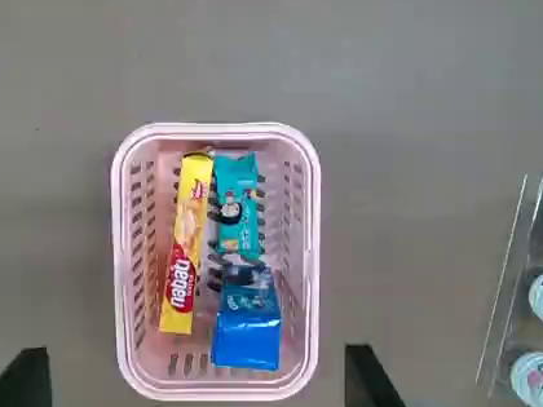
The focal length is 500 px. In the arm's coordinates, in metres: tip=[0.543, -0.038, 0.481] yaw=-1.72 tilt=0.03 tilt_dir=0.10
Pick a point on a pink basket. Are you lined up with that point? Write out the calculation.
Pink basket: at (137, 251)
Spot straight below the gripper: (226, 188)
Error right in the picture ≈ -0.093 m
Error up in the picture ≈ -0.058 m
Picture right, in the arm's axes = (cos(yaw), sin(yaw)) = (cos(-1.72), sin(-1.72)) = (-0.149, -0.989)
Picture up, in the arm's axes = (-sin(yaw), cos(yaw)) = (0.989, -0.149)
Move = error right × picture right + error up × picture up = -0.093 × (-0.149, -0.989) + (-0.058) × (0.989, -0.149) = (-0.044, 0.101) m
Goal = tip + move = (0.543, -0.038) + (-0.044, 0.101) = (0.499, 0.063) m
Length of the move = √((-0.044)² + 0.101²) = 0.110 m
Lined up (within 0.02 m)? 0.110 ≥ 0.02, so no
